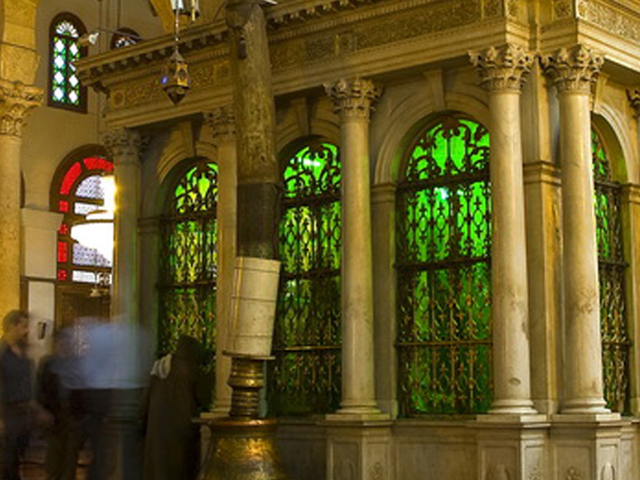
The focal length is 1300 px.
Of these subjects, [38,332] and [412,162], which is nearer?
[412,162]

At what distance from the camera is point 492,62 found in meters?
9.21

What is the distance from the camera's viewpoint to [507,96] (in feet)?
30.3

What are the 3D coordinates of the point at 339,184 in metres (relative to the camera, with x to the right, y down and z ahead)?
(0.15, -0.45, 10.47)

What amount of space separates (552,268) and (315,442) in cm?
234

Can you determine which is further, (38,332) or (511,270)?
(38,332)

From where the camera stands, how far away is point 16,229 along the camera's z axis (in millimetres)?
17161

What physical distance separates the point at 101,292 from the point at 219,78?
1458 centimetres

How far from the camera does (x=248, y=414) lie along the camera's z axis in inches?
367

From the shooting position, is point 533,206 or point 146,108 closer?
point 533,206

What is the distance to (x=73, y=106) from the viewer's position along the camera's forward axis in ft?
83.0

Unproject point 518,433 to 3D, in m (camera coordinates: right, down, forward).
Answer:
(1.34, 1.31, 8.89)

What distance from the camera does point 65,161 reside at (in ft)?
81.5

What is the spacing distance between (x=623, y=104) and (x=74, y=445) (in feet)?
17.4

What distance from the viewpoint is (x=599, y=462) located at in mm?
8993

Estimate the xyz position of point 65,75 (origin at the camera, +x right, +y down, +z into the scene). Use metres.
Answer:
(-5.00, -3.22, 25.16)

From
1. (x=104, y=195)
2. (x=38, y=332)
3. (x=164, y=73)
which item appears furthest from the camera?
(x=104, y=195)

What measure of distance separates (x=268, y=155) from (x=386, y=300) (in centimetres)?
151

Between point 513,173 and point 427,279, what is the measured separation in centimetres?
128

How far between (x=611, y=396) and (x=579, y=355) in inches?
47.3

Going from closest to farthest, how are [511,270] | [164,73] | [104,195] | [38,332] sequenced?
[511,270]
[164,73]
[38,332]
[104,195]

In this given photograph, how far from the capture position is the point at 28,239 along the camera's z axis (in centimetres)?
2389

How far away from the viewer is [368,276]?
9.85 m
